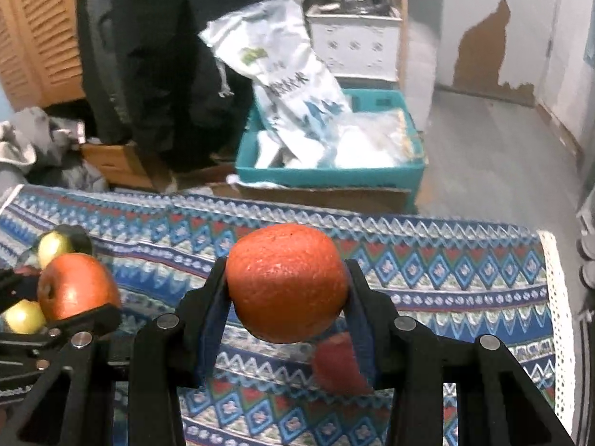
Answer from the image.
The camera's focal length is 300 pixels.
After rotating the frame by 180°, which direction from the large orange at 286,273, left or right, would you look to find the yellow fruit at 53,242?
right
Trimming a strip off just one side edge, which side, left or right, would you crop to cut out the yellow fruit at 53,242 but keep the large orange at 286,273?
left
